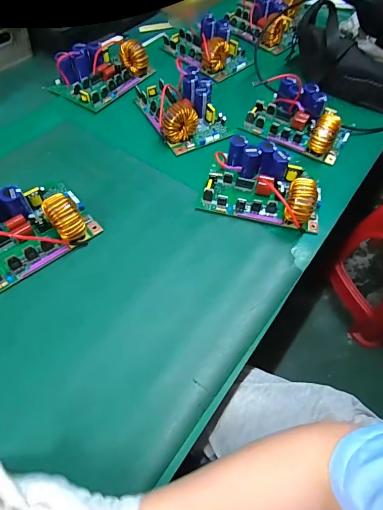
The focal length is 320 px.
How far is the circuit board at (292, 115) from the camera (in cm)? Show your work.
Edge pixels: (256, 100), (344, 144)
Actual size ~ 18.8 cm
Size in pixels = sqrt((344 - 256)**2 + (144 - 100)**2) = 98 px
Depth = focal length * actual size / size in pixels = 320 * 18.8 / 98 = 61.4 cm
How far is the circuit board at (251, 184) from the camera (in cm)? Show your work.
Edge pixels: (208, 172), (320, 196)
Actual size ~ 18.5 cm
Size in pixels = sqrt((320 - 208)**2 + (196 - 172)**2) = 115 px
Depth = focal length * actual size / size in pixels = 320 * 18.5 / 115 = 51.5 cm
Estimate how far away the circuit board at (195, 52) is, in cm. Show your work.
Edge pixels: (167, 53), (226, 19)
Actual size ~ 16.0 cm
Size in pixels = sqrt((226 - 167)**2 + (53 - 19)**2) = 68 px
Depth = focal length * actual size / size in pixels = 320 * 16.0 / 68 = 75.3 cm
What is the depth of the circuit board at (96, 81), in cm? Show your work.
Edge pixels: (51, 92), (143, 46)
Actual size ~ 21.8 cm
Size in pixels = sqrt((143 - 51)**2 + (92 - 46)**2) = 103 px
Depth = focal length * actual size / size in pixels = 320 * 21.8 / 103 = 67.7 cm
